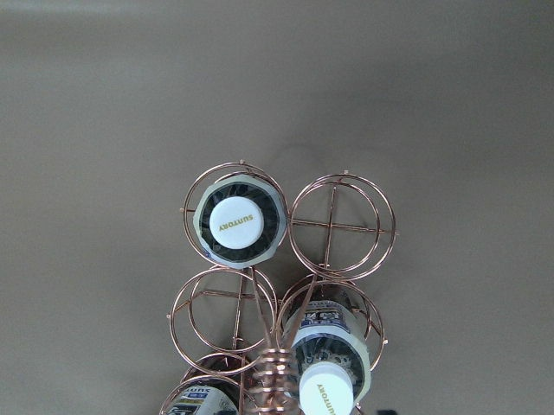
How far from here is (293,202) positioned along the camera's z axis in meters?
0.439

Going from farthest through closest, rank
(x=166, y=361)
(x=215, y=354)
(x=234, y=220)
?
(x=166, y=361) > (x=215, y=354) > (x=234, y=220)

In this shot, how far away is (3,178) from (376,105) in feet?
1.391

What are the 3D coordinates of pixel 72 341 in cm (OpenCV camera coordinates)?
(-22.7, 14.6, 44.5)

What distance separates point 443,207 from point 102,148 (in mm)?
380

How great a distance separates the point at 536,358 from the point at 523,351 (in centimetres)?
1.5

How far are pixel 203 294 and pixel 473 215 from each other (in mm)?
304

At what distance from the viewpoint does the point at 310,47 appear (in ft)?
1.456

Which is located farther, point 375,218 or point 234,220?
point 375,218

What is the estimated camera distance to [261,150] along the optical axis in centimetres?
44.3

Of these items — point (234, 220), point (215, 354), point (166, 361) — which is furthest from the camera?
point (166, 361)

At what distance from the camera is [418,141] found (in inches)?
17.18

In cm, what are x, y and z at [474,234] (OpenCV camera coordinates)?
(21.1, 2.7, 43.1)

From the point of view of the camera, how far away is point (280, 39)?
44.5 cm

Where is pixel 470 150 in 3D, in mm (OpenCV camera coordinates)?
(208, -64, 434)

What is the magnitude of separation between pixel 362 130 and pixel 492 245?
0.613 ft

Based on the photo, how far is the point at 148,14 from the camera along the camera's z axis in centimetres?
45.2

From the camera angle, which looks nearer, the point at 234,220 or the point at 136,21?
the point at 234,220

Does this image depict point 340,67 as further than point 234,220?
Yes

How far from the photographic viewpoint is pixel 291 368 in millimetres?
257

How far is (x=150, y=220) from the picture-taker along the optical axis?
445 millimetres

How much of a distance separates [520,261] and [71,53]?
0.545 meters

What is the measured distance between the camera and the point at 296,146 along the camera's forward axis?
0.441 m
